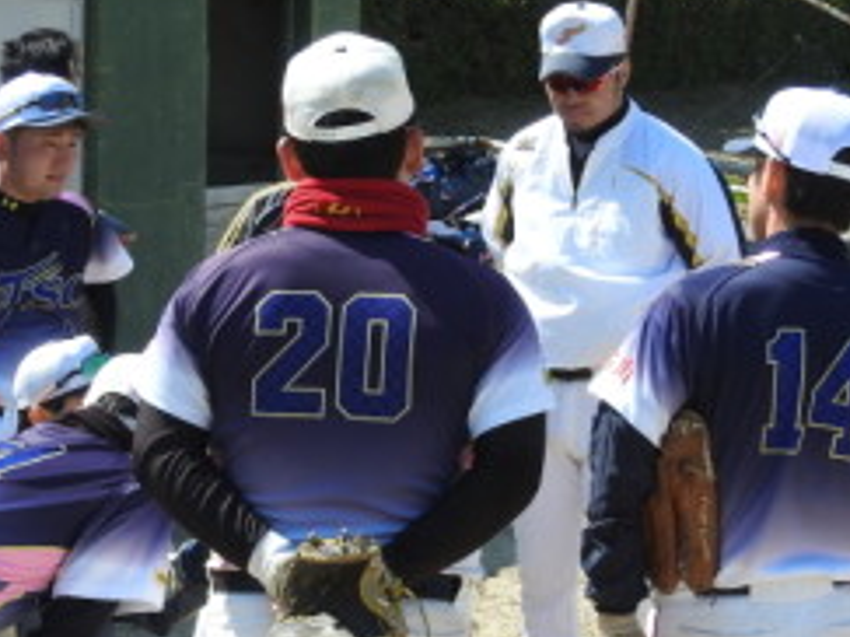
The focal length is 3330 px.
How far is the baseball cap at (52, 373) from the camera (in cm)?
690.0
